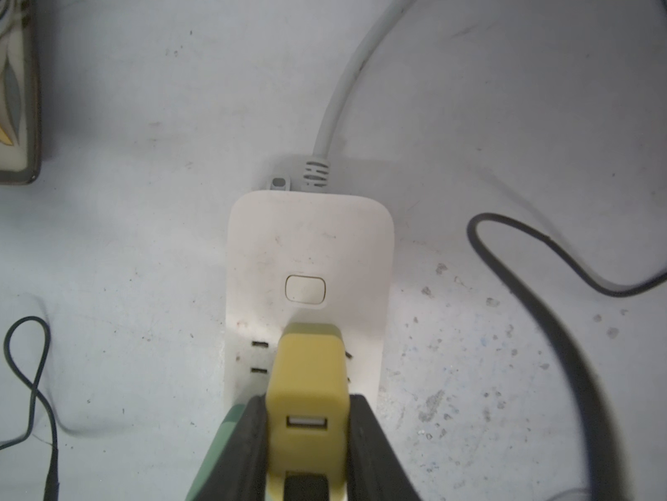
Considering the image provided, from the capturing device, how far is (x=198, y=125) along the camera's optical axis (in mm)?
143

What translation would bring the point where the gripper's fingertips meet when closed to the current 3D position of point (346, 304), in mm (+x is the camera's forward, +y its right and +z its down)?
(27, 12, -29)

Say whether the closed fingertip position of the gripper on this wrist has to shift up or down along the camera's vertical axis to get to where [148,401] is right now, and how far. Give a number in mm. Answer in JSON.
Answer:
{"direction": "down", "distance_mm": 36}

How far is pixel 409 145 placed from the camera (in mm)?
144

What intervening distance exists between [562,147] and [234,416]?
0.637ft

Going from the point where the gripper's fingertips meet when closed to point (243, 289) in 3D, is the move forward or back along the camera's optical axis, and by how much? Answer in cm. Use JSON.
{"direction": "forward", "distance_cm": 2.6}

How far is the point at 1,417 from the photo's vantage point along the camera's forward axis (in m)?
0.168

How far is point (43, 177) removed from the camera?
0.148 meters

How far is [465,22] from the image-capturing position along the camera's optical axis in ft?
0.449

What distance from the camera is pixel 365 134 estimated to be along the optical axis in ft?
0.471

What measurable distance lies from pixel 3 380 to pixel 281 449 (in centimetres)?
21.8

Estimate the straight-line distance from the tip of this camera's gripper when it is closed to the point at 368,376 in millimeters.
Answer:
40

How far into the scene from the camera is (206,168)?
14.6cm

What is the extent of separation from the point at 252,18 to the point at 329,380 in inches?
6.23

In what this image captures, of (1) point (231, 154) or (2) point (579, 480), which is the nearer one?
(1) point (231, 154)

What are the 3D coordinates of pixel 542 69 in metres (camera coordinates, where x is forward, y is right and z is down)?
(0.140, 0.097, -0.079)

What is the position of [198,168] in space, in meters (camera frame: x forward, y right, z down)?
(0.146, -0.074, -0.042)

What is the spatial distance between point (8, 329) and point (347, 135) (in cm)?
23.5

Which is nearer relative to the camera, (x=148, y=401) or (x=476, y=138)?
(x=476, y=138)

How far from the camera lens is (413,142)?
14.4cm

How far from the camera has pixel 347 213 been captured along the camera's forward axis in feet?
0.390

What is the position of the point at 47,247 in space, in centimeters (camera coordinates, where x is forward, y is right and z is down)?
(15.3, -17.1, -0.1)

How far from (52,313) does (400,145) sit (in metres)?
0.224

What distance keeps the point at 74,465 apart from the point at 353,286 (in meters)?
0.222

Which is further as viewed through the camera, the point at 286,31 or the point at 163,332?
the point at 163,332
